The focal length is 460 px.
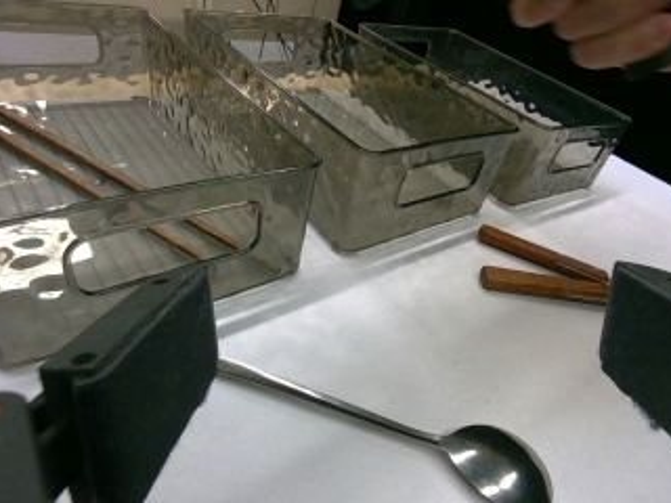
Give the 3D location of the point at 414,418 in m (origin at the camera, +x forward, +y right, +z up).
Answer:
(0.212, 0.038, -0.079)

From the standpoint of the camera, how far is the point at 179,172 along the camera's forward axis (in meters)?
0.334

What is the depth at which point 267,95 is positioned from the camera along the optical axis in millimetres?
314

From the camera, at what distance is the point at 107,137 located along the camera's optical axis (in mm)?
356

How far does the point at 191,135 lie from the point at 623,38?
0.292m

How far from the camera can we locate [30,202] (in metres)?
0.283

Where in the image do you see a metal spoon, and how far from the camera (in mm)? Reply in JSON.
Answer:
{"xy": [401, 430], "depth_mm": 203}

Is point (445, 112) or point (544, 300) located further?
point (445, 112)

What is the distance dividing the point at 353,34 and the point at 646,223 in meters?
0.346

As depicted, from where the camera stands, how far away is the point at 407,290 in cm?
28.3

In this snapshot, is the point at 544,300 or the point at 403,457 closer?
the point at 403,457

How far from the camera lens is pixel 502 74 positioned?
0.524 metres

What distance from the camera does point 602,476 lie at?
202 mm

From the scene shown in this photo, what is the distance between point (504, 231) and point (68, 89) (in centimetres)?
36.3

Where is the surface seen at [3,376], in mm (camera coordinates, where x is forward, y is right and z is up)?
(197, -135, -51)

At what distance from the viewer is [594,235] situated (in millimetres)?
382

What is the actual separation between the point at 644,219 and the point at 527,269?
0.655 feet

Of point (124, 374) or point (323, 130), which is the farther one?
point (323, 130)
